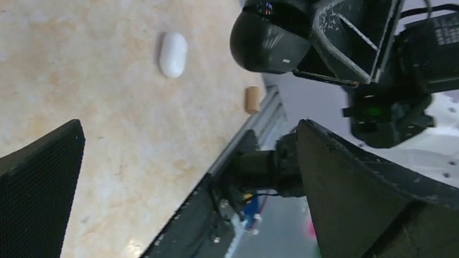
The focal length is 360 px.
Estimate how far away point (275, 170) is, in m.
0.542
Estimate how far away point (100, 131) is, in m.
0.370
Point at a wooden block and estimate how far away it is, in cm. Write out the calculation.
Location: (252, 96)
Opposite edges: (253, 86), (253, 114)
Apparent span = 114 - 86 = 28 px
Real span ≈ 5.5 cm
Depth = focal length * real span / apparent span = 360 * 5.5 / 28 = 70.7 cm
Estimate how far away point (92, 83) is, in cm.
37.4
